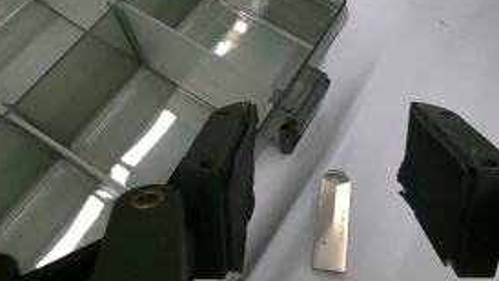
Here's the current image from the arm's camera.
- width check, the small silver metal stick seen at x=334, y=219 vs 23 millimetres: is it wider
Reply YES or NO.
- NO.
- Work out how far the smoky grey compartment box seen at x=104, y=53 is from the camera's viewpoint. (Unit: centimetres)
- Maybe 14 centimetres.
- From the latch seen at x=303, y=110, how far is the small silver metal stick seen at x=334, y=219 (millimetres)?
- Around 46 millimetres, point to point.
